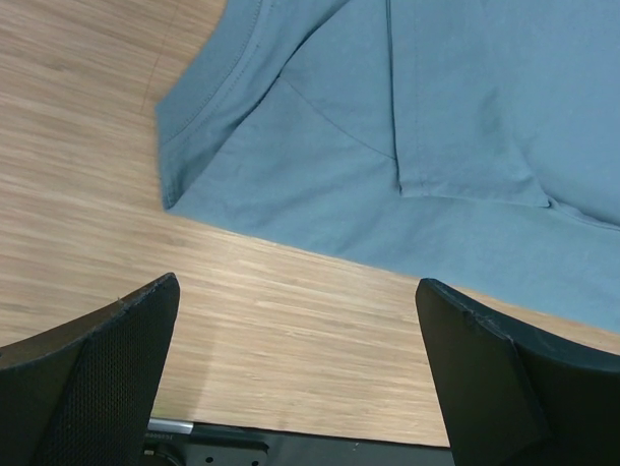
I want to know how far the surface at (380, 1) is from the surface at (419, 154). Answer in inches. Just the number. 4.2
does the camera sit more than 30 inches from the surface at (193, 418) No.
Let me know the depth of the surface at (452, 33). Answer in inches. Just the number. 10.8
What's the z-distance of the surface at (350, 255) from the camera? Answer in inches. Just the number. 12.2
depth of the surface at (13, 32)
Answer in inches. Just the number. 8.9
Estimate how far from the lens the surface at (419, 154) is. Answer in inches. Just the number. 11.6
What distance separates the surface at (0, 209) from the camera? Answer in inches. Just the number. 9.9
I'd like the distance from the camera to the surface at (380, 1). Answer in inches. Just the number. 10.2
